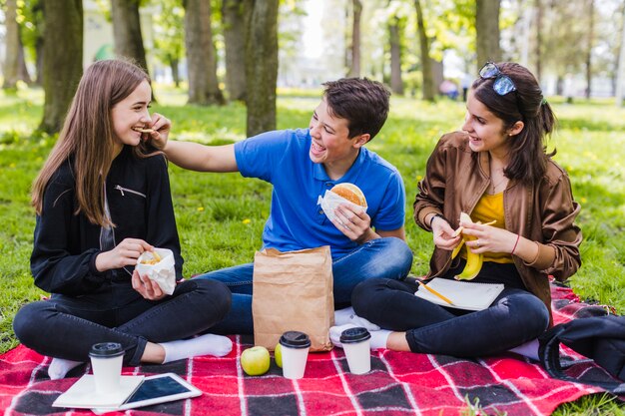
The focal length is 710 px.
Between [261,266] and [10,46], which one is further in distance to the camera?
[10,46]

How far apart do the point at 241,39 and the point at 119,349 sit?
1572cm

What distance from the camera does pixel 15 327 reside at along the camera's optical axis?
2.79 meters

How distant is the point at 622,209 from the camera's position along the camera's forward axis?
19.5 feet

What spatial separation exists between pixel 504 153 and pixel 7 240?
11.5 feet

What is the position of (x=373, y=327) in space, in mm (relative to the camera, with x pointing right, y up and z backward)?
(279, -544, -3205)

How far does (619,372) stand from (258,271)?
1548mm

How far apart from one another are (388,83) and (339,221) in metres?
39.2

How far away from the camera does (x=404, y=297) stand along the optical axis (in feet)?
10.2

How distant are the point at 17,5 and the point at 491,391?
77.1 ft

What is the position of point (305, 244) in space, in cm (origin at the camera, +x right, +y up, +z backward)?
(-4, -18, -349)

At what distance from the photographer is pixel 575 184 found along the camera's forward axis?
22.5 feet

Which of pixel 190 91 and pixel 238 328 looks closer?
pixel 238 328

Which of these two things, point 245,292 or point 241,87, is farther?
point 241,87

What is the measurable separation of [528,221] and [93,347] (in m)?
1.92

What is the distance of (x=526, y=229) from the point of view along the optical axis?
10.4ft

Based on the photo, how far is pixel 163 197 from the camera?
3213mm

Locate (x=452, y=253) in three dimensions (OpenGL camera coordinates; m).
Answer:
(0.65, -0.21, -3.27)

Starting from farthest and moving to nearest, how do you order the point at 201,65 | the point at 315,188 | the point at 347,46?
the point at 347,46 → the point at 201,65 → the point at 315,188

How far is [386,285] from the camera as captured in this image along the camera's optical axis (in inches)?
127

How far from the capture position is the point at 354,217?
3260mm

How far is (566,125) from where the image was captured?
13.5 m

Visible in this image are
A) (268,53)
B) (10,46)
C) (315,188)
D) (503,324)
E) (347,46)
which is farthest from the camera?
(347,46)
